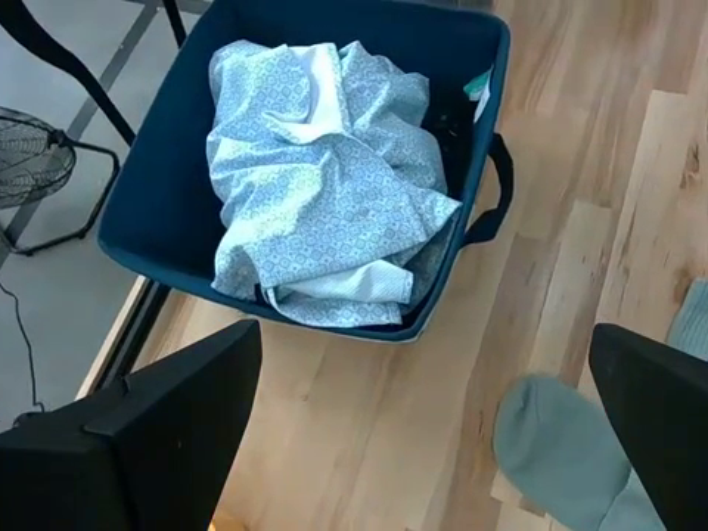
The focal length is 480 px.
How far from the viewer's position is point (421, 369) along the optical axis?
0.432 metres

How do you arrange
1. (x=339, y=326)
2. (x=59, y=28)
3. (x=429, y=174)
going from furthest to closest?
(x=59, y=28)
(x=429, y=174)
(x=339, y=326)

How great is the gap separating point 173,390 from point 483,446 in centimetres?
37.8

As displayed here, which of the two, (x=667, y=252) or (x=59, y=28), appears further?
(x=59, y=28)

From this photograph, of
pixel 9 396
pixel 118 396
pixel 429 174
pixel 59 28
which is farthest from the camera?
pixel 59 28

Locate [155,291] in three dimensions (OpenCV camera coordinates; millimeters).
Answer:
(-205, 27, 508)

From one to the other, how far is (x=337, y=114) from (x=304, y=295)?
143mm

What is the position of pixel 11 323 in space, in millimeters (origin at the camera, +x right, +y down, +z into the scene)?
(-1123, 191, 1625)

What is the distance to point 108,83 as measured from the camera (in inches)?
76.76

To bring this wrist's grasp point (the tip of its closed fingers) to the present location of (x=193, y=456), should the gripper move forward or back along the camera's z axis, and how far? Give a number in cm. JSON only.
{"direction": "back", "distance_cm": 3.0}

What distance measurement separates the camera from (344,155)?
14.15 inches

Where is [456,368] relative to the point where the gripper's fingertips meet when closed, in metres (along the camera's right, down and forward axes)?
(0.076, 0.072, 0.316)

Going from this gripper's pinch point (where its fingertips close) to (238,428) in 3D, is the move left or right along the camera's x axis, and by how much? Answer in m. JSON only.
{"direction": "left", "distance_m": 0.040}

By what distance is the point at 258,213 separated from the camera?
362 mm

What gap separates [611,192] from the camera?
0.446m

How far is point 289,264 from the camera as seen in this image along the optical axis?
326 millimetres

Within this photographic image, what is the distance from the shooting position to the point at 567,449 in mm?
379

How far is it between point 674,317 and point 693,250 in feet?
0.226

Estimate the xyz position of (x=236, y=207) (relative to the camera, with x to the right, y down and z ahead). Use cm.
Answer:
(-9.2, -4.6, 38.4)

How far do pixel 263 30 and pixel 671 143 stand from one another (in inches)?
16.55

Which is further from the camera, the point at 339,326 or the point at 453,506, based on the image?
the point at 453,506

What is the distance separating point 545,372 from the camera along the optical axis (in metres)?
0.406

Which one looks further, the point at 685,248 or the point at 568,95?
the point at 568,95

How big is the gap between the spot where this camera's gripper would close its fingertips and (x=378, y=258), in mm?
226

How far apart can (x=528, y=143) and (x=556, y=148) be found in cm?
2.8

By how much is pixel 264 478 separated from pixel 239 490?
0.083 feet

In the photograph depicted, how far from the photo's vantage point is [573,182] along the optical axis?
45.9 cm
